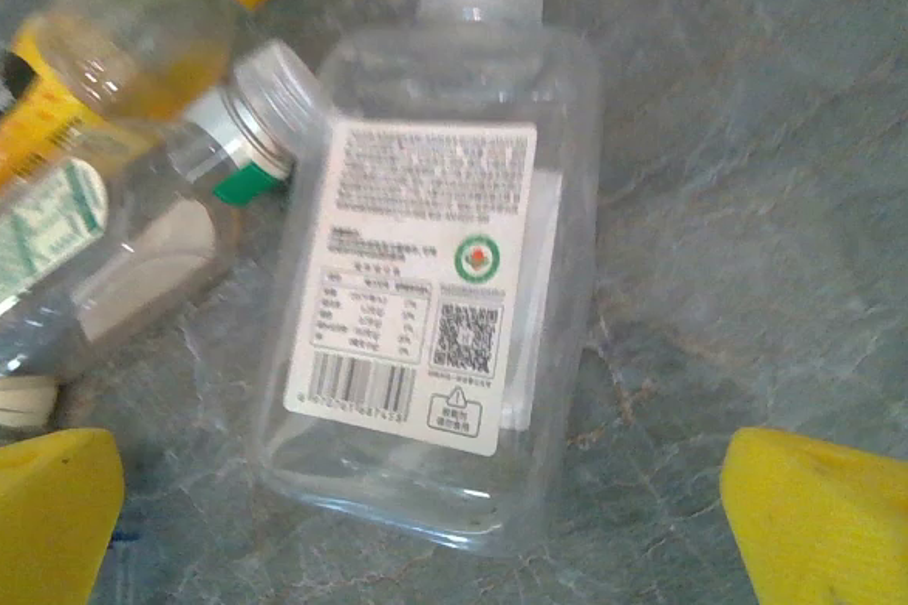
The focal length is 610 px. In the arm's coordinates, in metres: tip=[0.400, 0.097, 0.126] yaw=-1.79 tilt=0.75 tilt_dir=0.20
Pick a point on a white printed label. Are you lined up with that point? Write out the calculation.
White printed label: pixel (401, 353)
Spot straight below the gripper: (504, 424)
Error right in the picture ≈ -0.027 m
Error up in the picture ≈ 0.016 m
Picture right, in the arm's axes = (cos(yaw), sin(yaw)) = (cos(-1.79), sin(-1.79)) = (-0.217, -0.976)
Picture up, in the arm's axes = (-sin(yaw), cos(yaw)) = (0.976, -0.217)
Move = error right · picture right + error up · picture up = -0.027 · (-0.217, -0.976) + 0.016 · (0.976, -0.217) = (0.021, 0.023) m
Target = tip + move = (0.400, 0.097) + (0.021, 0.023) = (0.421, 0.120) m
Length of the move = √(0.021² + 0.023²) = 0.031 m
Lined up (within 0.02 m)? 0.031 ≥ 0.02, so no
